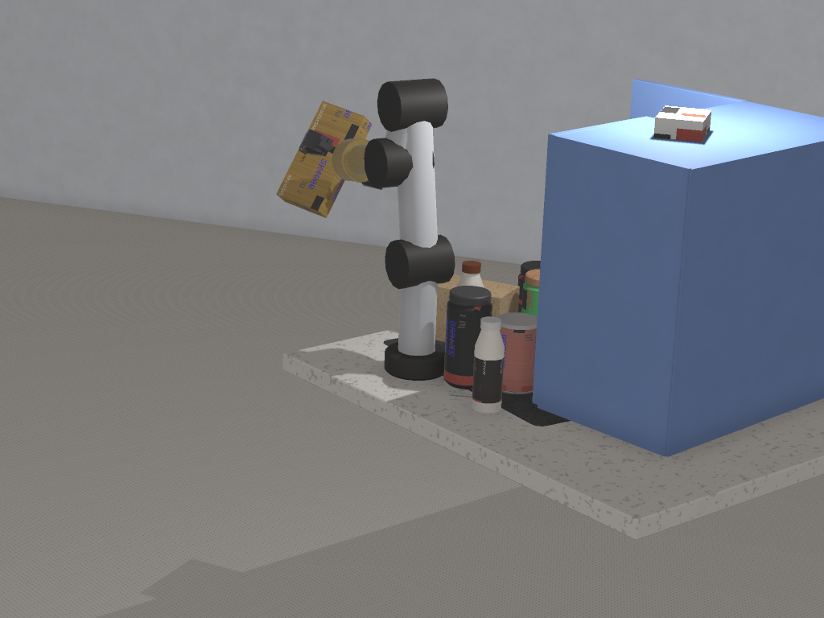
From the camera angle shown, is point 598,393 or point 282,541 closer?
point 598,393

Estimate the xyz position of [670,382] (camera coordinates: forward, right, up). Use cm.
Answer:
(256.7, 35.9, -10.2)

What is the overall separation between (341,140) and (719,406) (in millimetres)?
811

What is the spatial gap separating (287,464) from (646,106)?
1449mm

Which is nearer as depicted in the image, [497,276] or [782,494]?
[782,494]

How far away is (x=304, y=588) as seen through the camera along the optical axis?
11.727ft

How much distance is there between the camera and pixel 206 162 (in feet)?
19.72

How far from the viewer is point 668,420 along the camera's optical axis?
2.58 metres

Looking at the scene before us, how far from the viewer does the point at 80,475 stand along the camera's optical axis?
4.06 meters

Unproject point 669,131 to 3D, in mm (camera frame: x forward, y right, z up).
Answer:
(2644, 368, 254)

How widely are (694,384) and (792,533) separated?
4.627 feet

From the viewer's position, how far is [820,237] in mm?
2732

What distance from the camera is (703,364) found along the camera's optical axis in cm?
260.5

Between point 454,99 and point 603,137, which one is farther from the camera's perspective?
point 454,99

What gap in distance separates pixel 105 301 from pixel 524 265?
2.39 m

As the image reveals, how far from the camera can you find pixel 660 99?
3049mm

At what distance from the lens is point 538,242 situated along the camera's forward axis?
5.71m

